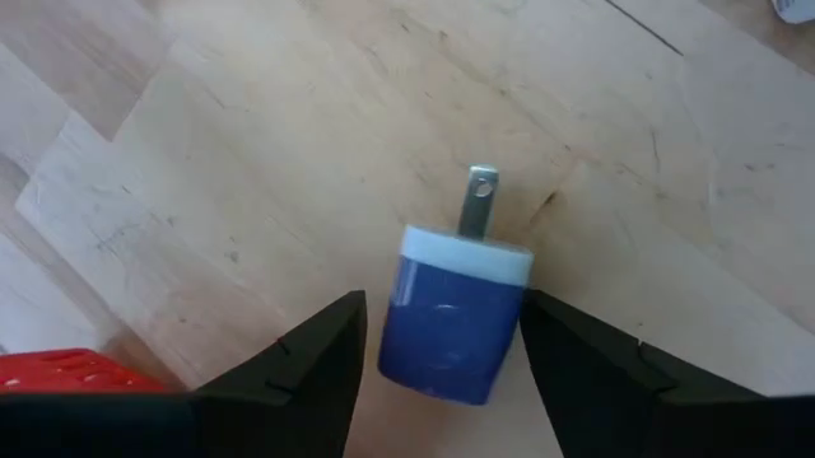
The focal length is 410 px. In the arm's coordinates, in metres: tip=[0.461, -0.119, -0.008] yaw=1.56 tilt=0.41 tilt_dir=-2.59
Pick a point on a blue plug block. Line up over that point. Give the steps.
Blue plug block: pixel (452, 312)
Where the gripper would land: (449, 304)
Error right in the image ≈ 0.003 m
Error up in the image ≈ 0.002 m
Image right, in the arm's axes = (cos(yaw), sin(yaw)) = (cos(1.56), sin(1.56)) = (0.011, 1.000)
Image up, in the arm's axes = (-sin(yaw), cos(yaw)) = (-1.000, 0.011)
Move = error right * image right + error up * image up = 0.003 * (0.011, 1.000) + 0.002 * (-1.000, 0.011) = (-0.002, 0.003) m
New position = tip + move = (0.461, -0.119) + (-0.002, 0.003) = (0.459, -0.116) m
Distance to move = sqrt((-0.002)^2 + 0.003^2) = 0.004 m
Lined up before the move (within 0.02 m)? 0.004 < 0.02, so yes
